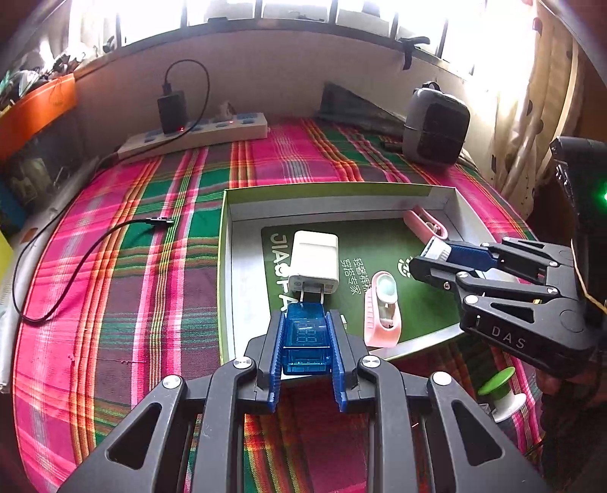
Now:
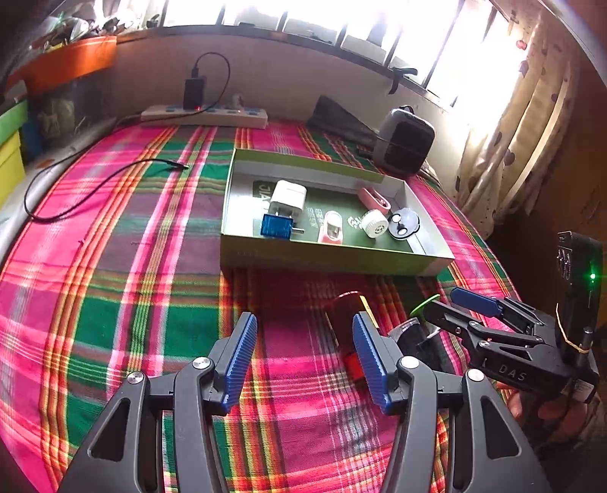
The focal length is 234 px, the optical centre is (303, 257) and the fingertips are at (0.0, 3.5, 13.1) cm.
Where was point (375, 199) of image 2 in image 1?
[426, 224]
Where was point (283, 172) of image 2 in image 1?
[300, 207]
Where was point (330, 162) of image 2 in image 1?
[359, 179]
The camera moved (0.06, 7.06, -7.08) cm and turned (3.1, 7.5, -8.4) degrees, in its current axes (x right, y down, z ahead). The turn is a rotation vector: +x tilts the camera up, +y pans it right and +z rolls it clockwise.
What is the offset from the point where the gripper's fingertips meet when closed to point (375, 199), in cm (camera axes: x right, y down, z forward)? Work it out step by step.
In image 1: (426, 224)
Lens distortion: significant, but it mostly cancels in the depth
Without the rotation = (426, 224) rotated by (-3.1, -7.5, 8.4) degrees = (391, 253)
Disparity in y = 253 − 199 = 54 px
Pixels from centre = 253 − 257 = -4 px
Depth = (focal length × move down − pixels from centre × move ahead) ÷ disparity = (234 × 7.06 − (-4) × (-7.08)) ÷ 54 = (1652.04 − 28.32) ÷ 54 = 1623.72 ÷ 54 = 30.1 cm
Right of the camera ≈ 9.8 cm
Down from the camera ≈ -7.9 cm
From the fingertips = (right, down, depth) − fingertips = (9.8, -7.9, 30.1) − (0.0, 3.5, 13.1) = (9.8, -11.4, 17.0) cm
Would closing now pinch that exact spot? no
